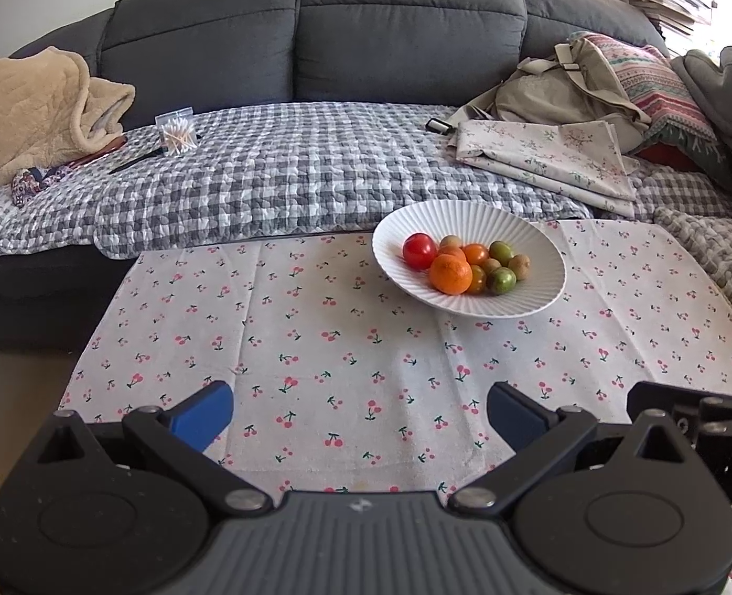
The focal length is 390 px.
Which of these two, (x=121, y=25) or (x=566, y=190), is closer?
(x=566, y=190)

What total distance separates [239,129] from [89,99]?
479 millimetres

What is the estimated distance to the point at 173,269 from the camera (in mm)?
459

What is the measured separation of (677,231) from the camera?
0.461m

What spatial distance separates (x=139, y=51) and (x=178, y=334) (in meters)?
0.931

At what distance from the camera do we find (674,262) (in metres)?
0.426

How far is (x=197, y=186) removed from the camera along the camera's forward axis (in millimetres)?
503

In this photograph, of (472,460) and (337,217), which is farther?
(337,217)

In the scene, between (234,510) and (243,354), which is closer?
(234,510)

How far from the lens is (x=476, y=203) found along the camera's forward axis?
487 mm

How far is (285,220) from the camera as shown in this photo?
0.496 meters

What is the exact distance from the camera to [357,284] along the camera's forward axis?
431 mm

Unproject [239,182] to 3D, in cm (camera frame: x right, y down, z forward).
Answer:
(-17.5, -16.0, 50.8)

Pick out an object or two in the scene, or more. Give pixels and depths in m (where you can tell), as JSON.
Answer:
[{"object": "beige blanket", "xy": [14, 108]}, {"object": "grey checked quilt", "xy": [281, 176], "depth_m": 0.515}, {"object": "dark grey sofa", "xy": [407, 29], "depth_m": 0.787}]

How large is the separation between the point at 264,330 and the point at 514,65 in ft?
2.921

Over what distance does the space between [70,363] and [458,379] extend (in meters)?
0.884

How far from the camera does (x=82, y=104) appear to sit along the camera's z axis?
698 mm

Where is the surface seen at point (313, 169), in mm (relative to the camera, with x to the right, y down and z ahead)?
(-73, -180, 524)
